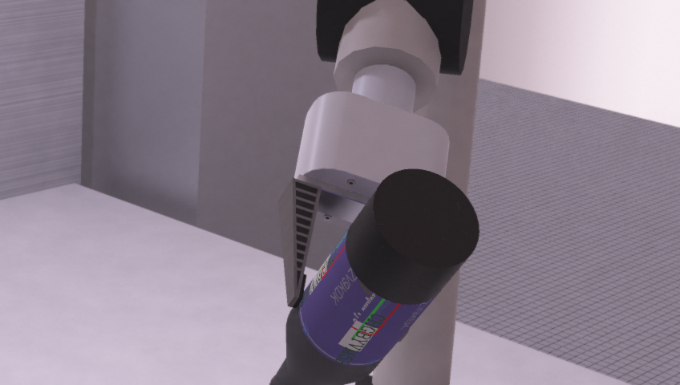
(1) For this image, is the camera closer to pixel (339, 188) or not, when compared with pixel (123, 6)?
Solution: yes
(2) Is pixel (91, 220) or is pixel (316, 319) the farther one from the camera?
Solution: pixel (91, 220)
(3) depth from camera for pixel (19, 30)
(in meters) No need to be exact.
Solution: approximately 2.2 m
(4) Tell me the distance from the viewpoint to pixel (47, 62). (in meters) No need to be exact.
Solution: approximately 2.3 m
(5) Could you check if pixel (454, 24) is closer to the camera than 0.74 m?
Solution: no
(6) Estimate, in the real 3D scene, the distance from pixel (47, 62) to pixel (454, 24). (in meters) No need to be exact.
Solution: approximately 1.4 m
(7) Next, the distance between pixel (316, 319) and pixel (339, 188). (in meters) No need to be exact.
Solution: approximately 0.1 m
